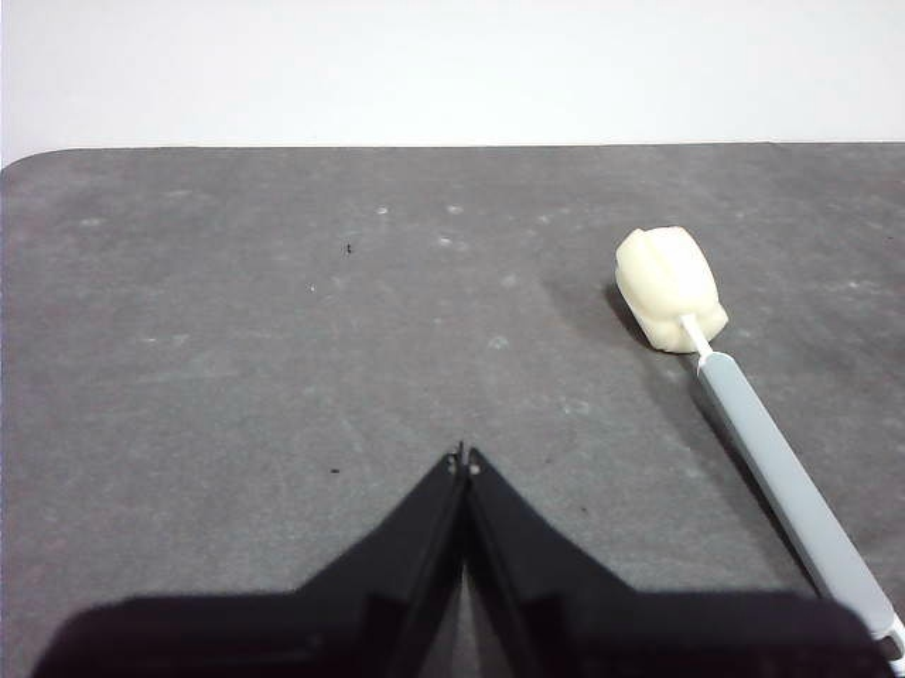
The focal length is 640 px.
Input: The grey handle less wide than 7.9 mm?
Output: nope
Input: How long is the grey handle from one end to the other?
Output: 146 mm, roughly.
